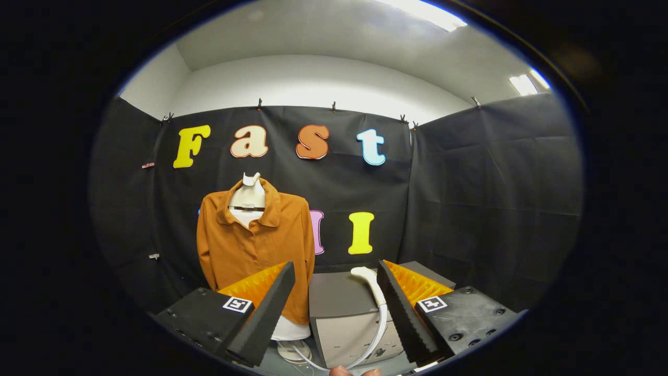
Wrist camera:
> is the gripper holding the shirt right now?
No, the jaws are open and the shirt isn't between them.
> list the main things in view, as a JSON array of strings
["brown collared shirt", "white mannequin", "white steamer with hose", "grey boxes", "colorful cutout letters", "black cloth backdrop", "clips", "ceiling lights", "gripper jaws with square markers"]
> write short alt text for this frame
Fisheye view past two open gripper jaws toward a brown shirt on a mannequin, with a white steamer beside it and colorful letters on a black backdrop.
> Guess how far the surface at (381,153) is from the lens. In cm, please. Roughly is fine. Leave out the unit.
105
